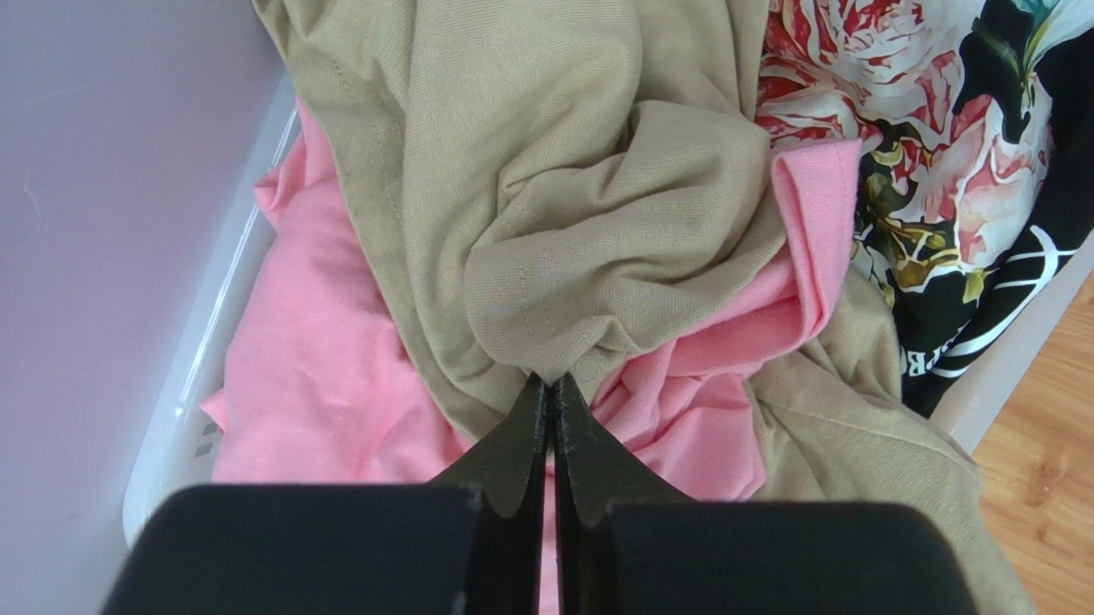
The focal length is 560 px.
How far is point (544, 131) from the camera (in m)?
0.164
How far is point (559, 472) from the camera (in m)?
0.082
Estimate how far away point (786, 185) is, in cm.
15.5
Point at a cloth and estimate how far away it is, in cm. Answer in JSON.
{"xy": [549, 143], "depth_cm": 16.2}
